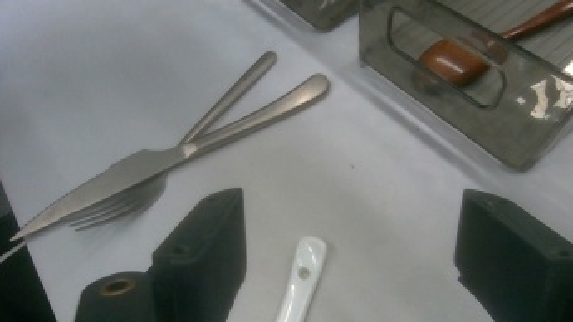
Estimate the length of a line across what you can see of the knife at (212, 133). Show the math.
Real size: about 22.0 cm
Opposite edges: (33, 217), (328, 80)
Apparent size = sqrt((328 - 33)^2 + (217 - 80)^2) = 325 px
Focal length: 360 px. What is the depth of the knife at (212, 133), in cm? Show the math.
Distance = focal length * real size / apparent size = 360 * 22.0 / 325 = 24.4 cm
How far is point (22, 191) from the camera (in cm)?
24.8
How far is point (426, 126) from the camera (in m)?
0.246
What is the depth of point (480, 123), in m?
0.218
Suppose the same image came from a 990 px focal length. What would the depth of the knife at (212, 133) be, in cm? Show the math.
Distance = focal length * real size / apparent size = 990 * 22.0 / 325 = 67.0 cm
